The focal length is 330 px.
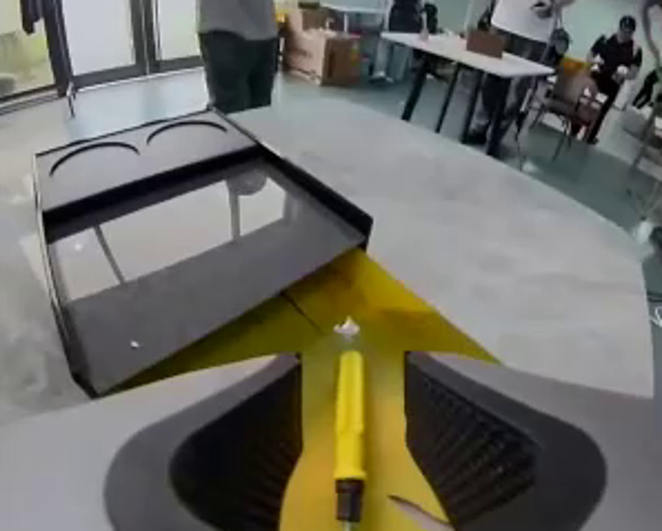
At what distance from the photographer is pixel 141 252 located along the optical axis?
222mm

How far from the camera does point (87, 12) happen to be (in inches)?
77.44

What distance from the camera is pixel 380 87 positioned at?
3.12 metres

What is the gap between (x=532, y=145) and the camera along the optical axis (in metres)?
2.44

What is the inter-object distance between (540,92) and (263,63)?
2753 mm

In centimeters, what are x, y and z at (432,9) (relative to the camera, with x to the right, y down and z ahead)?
(146.4, -364.1, 377.6)

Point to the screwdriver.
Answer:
(345, 432)

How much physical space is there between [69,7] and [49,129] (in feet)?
3.78

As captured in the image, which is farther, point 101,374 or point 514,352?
point 514,352

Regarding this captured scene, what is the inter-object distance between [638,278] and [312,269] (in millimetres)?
413

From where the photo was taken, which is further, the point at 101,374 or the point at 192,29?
the point at 192,29

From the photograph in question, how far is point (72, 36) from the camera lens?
2025 millimetres

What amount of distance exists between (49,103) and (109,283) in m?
3.27

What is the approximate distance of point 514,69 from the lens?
1148mm

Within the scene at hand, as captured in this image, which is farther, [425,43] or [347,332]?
[425,43]

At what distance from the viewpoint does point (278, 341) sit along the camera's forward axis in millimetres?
257

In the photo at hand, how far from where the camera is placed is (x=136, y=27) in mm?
2319

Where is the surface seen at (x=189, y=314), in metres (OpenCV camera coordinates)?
(-0.085, 0.032, 0.199)
